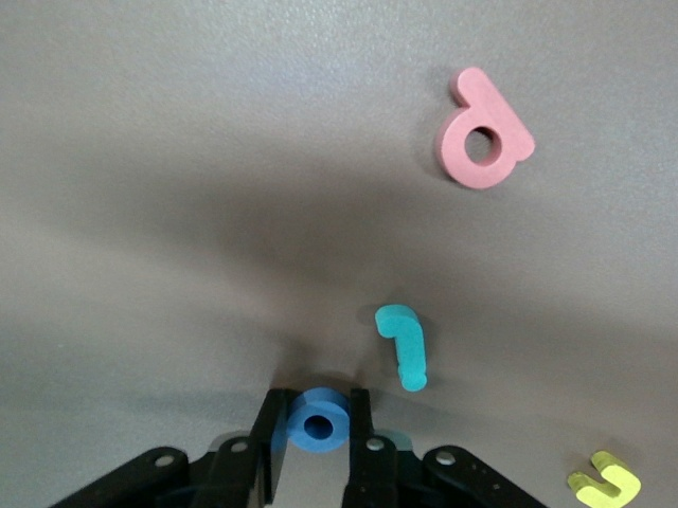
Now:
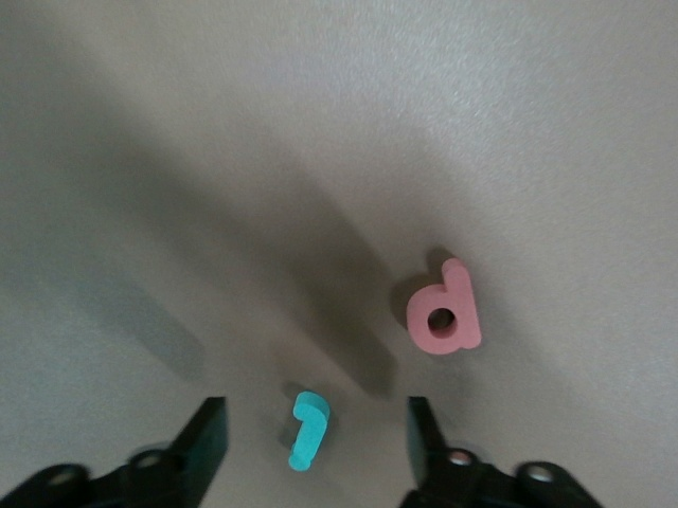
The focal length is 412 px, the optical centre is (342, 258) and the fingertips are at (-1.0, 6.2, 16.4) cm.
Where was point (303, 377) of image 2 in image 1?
[372, 294]
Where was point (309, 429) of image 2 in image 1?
[406, 341]
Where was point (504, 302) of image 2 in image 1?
[538, 86]
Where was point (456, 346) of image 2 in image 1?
[510, 164]
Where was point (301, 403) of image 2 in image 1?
[382, 320]
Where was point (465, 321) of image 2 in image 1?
[507, 128]
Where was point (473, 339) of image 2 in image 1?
[525, 144]
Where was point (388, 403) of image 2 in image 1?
[470, 272]
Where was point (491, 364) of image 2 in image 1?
[558, 167]
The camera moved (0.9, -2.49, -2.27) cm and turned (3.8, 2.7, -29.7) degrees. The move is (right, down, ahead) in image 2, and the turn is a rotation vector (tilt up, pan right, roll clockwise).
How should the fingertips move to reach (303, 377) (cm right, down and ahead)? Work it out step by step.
Match in image 1: (372, 294)
Lens distortion: small
With the camera's turn undone = (372, 294) rotated by (-3.8, -2.7, 29.7) degrees = (325, 326)
Disparity in y = 326 - 377 = -51 px
Pixels from centre = 326 - 258 = 68 px
Depth = (focal length * move down - pixels from centre * move ahead) / disparity = (412 * (-2.49) - 68 * (-2.27)) / (-51) = (-1025.88 - (-154.36)) / (-51) = -871.52 / (-51) = 17.1 cm
Right of the camera = (x - centre x) * depth / focal length = (303 - 342) * 17.1 / 412 = -1.6 cm
Down from the camera = (y - centre y) * depth / focal length = (377 - 258) * 17.1 / 412 = 4.9 cm
Offset = (right, down, depth) - fingertips = (-1.6, 4.9, 17.1) - (-1.0, 6.2, 16.4) = (-0.6, -1.3, 0.7) cm
Between the fingers? maybe
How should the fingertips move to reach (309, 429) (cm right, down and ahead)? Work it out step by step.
Match in image 1: (406, 341)
Lens distortion: small
With the camera's turn undone = (406, 341) rotated by (-3.8, -2.7, 29.7) degrees = (331, 385)
Disparity in y = 385 - 429 = -44 px
Pixels from centre = 385 - 258 = 127 px
Depth = (focal length * move down - pixels from centre * move ahead) / disparity = (412 * (-2.49) - 127 * (-2.27)) / (-44) = (-1025.88 - (-288.29)) / (-44) = -737.59 / (-44) = 16.8 cm
Right of the camera = (x - centre x) * depth / focal length = (309 - 342) * 16.8 / 412 = -1.3 cm
Down from the camera = (y - centre y) * depth / focal length = (429 - 258) * 16.8 / 412 = 7.0 cm
Offset = (right, down, depth) - fingertips = (-1.3, 7.0, 16.8) - (-1.0, 6.2, 16.4) = (-0.3, 0.8, 0.4) cm
Between the fingers? yes
